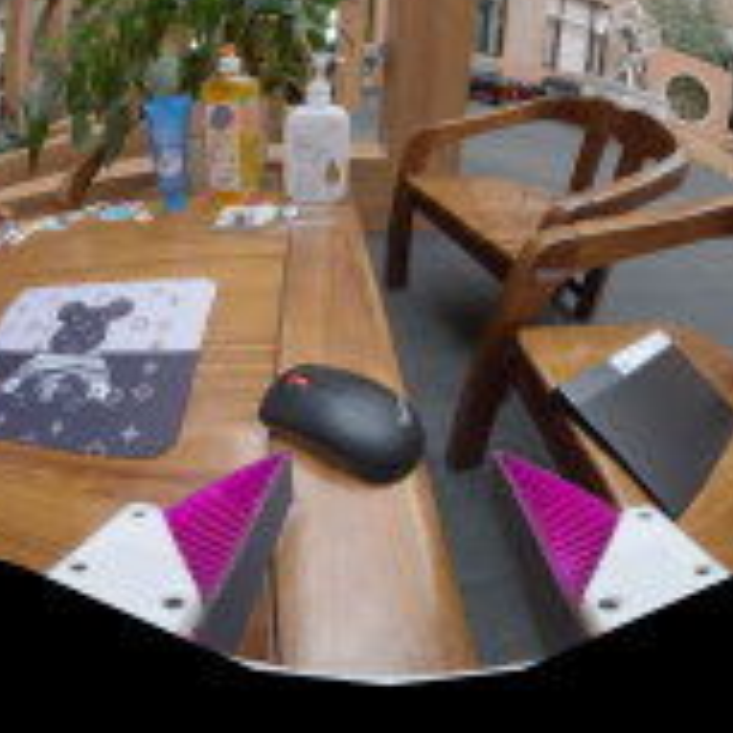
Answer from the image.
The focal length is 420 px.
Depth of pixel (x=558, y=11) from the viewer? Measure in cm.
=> 465.2 cm.
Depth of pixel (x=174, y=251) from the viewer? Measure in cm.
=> 42.3 cm.
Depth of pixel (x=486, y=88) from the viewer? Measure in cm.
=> 516.6 cm.
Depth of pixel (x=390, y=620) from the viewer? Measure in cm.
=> 16.8 cm.
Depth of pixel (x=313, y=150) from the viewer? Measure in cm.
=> 47.9 cm.
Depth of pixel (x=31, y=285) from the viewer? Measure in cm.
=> 36.1 cm.
